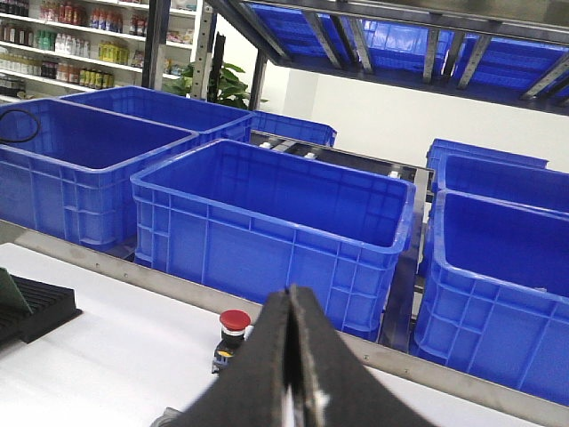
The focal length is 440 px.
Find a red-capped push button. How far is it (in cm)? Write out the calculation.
Position in the image: (234, 319)
Edge pixels: (220, 320), (250, 320)
Apparent size = 250 − 220 = 30 px
Physical size ≈ 3.7 cm
Distance = focal length × physical size / apparent size = 440 × 3.7 / 30 = 54.3 cm
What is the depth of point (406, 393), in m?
0.586
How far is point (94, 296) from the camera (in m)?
0.678
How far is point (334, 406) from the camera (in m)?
0.066
